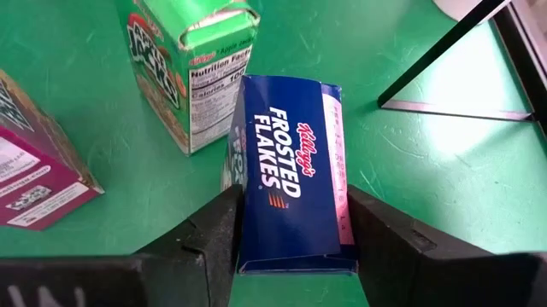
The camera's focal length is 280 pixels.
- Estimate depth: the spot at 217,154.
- 22.3cm.
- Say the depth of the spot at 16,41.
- 22.1cm.
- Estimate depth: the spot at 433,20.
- 35.0cm.
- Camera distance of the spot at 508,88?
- 33.2cm.
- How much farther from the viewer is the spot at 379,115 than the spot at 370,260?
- 19.4cm.
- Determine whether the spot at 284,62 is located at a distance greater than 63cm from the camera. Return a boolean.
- False
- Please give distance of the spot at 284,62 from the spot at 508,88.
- 27.9cm.
